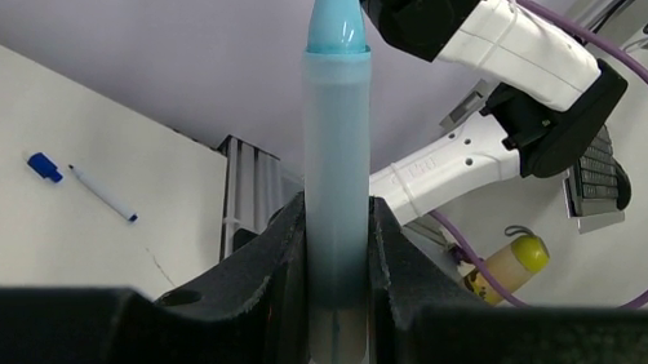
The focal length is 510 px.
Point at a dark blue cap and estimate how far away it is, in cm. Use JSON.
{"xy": [39, 161], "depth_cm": 49.7}
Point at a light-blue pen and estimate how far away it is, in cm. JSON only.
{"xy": [337, 54], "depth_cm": 9.8}
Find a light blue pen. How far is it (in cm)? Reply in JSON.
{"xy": [91, 183], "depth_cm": 53.1}
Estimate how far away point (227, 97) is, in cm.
73.0
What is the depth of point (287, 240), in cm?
10.4
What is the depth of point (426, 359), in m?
0.038
